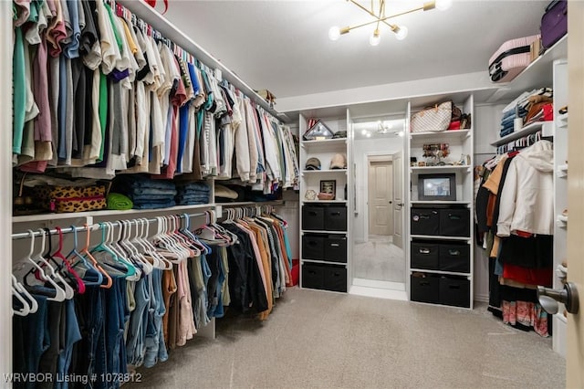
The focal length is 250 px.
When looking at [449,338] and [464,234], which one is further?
[464,234]

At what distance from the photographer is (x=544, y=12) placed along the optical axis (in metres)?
1.82

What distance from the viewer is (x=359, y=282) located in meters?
3.18

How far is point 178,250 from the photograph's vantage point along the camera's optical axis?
1.45 metres

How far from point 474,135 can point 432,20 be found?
1.42m

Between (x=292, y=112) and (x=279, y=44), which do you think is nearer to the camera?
(x=279, y=44)

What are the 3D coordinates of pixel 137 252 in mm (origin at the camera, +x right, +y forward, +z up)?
(-804, 1306, -301)

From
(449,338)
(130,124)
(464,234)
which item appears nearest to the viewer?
(130,124)

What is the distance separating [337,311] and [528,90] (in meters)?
2.82

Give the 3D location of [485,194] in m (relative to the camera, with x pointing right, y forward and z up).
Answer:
(1.72, 2.23, 0.00)

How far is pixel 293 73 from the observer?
9.16 ft

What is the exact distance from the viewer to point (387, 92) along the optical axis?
9.98ft

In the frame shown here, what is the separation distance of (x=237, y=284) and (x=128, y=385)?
0.82 metres

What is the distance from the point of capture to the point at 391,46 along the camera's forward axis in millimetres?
2258

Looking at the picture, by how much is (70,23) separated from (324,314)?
2.52 metres

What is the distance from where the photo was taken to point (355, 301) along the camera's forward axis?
2670 millimetres

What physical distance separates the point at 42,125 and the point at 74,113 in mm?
137

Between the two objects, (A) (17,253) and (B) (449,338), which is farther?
(B) (449,338)

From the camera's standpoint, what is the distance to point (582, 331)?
565 mm

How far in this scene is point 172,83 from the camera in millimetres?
1276

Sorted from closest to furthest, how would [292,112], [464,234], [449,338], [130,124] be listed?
[130,124]
[449,338]
[464,234]
[292,112]

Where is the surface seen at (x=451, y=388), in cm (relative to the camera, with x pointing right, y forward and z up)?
(92, 146, -112)

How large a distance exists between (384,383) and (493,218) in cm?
161
